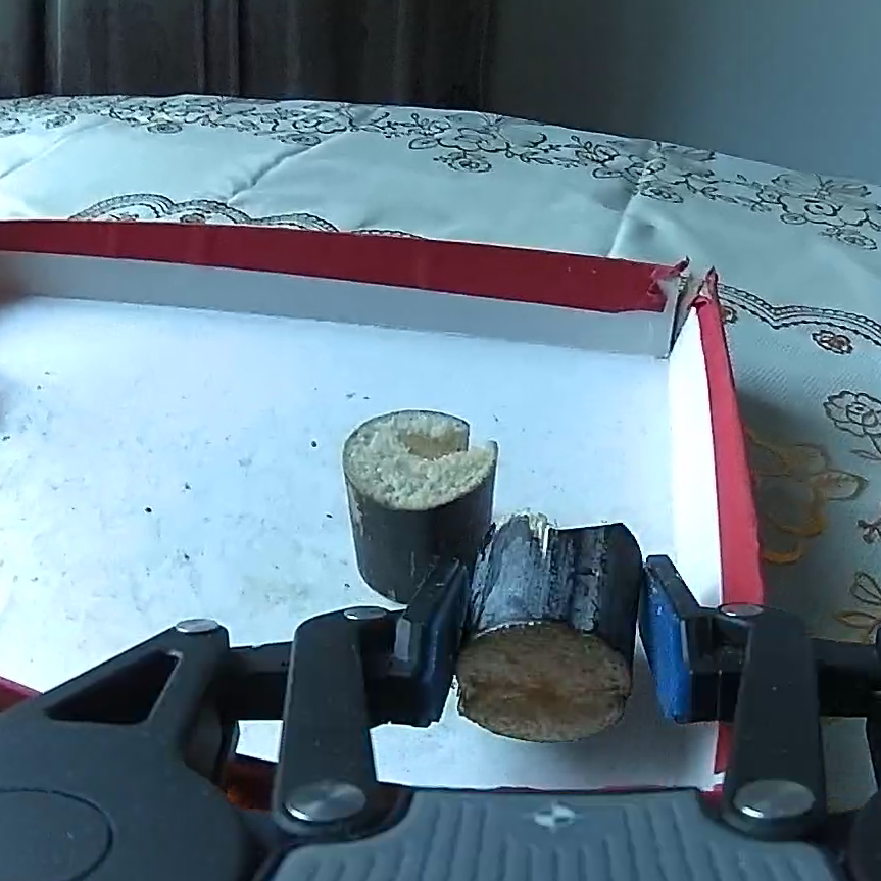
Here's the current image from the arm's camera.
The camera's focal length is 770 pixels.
Prompt: If a crop mistakenly cut the part of the red cardboard tray near column 718, row 450 out of the photo, which half was kept, right or left?
Response: Left

Prompt: A scan reads the image's pixels row by row starting from the bottom. Which does it reach first, the upright stub near column 419, row 506 or the dark cut sugarcane stub near column 546, row 649?
Response: The dark cut sugarcane stub

Prompt: Cropping in from just one edge, from which edge, top or bottom, would the dark cut sugarcane stub near column 546, row 649 survive longer than the upright stub near column 419, row 506?
Response: Top

